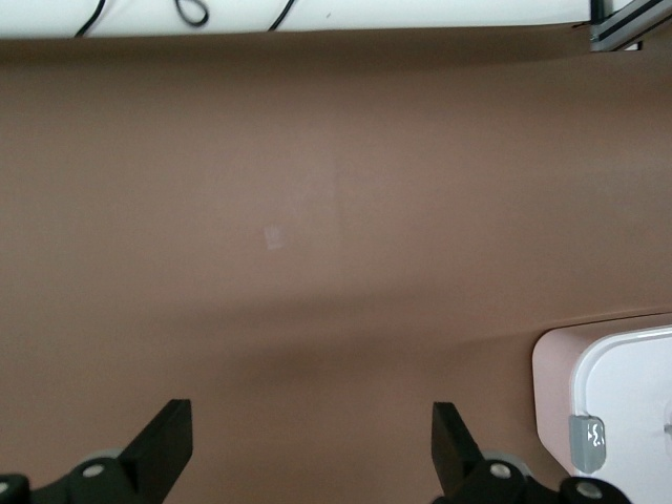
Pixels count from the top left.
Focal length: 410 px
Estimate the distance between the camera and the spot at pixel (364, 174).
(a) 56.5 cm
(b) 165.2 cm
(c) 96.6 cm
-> (a)
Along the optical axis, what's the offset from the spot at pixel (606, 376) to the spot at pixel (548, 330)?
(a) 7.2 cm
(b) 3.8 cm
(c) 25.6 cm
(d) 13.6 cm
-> (d)
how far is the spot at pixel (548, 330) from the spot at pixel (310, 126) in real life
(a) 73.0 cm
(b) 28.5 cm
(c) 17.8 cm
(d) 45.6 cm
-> (d)
